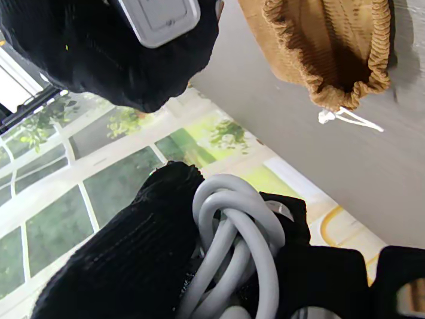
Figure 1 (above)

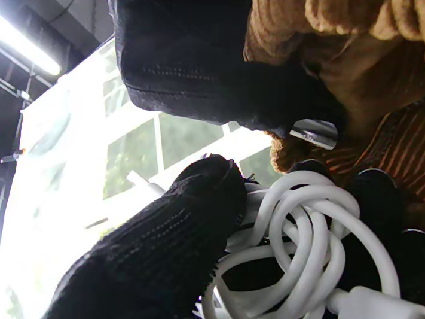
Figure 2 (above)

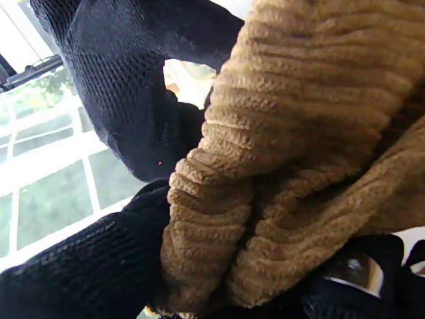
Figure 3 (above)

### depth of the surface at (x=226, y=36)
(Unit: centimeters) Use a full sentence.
Judging by eye, the surface at (x=226, y=36) is 12.4cm from the camera.

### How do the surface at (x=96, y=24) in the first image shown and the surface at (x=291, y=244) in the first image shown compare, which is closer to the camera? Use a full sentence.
Looking at the surface at (x=96, y=24) in the first image shown and the surface at (x=291, y=244) in the first image shown, what sits nearer the lens is the surface at (x=291, y=244) in the first image shown.

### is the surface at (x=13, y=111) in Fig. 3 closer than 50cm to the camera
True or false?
false

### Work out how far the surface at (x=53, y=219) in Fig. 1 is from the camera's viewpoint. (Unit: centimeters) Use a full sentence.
Along the camera's viewing axis, the surface at (x=53, y=219) in Fig. 1 is 76.2cm out.

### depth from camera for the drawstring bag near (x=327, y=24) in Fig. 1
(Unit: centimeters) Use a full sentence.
From where the picture was taken, the drawstring bag near (x=327, y=24) in Fig. 1 is about 28.6cm away.

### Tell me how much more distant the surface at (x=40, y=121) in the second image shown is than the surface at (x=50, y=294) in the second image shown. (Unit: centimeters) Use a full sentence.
Relative to the surface at (x=50, y=294) in the second image shown, the surface at (x=40, y=121) in the second image shown is further back by 42.9cm.

